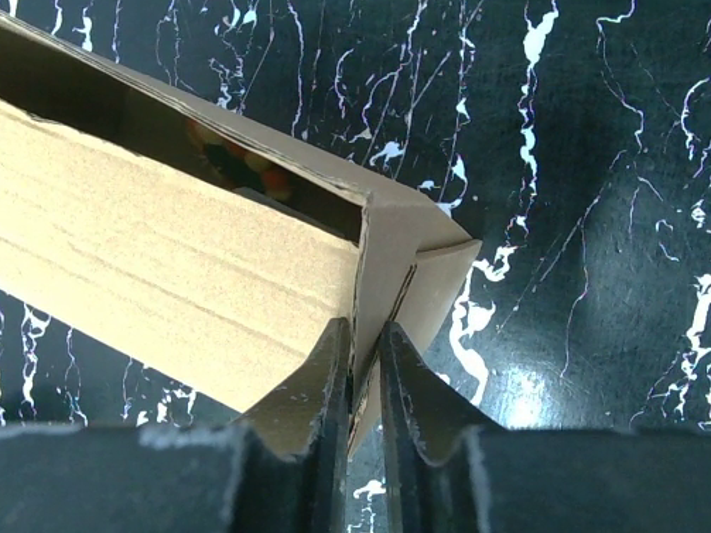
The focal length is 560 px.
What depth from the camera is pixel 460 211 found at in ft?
1.036

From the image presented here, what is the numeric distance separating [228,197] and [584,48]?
0.736ft

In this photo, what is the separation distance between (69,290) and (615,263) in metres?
0.257

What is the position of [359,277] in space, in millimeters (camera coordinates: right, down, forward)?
(1, 3, 136)

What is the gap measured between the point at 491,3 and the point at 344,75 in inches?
3.61

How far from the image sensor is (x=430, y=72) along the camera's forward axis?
1.026ft

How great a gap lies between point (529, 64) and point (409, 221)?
19.0 centimetres

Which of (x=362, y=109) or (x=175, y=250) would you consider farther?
(x=362, y=109)

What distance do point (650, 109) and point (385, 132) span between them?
14.3 centimetres

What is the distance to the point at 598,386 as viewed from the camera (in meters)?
0.301

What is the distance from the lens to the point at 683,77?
272mm

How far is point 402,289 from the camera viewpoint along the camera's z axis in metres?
0.160

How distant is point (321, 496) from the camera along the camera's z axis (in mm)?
69

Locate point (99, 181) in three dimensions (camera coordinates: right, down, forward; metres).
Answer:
(-0.077, -0.026, 0.168)

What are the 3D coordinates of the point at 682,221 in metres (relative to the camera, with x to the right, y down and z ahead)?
(0.169, -0.023, 0.279)

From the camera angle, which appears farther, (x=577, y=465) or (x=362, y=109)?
(x=362, y=109)

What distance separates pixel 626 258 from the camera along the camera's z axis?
0.290m

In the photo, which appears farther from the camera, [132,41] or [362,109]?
[132,41]

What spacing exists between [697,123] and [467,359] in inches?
6.86

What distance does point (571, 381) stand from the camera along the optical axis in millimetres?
305

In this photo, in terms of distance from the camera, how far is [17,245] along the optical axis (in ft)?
0.588

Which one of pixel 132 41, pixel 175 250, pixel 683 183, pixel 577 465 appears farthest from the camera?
pixel 132 41

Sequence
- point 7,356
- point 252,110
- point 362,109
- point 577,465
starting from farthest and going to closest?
1. point 7,356
2. point 252,110
3. point 362,109
4. point 577,465
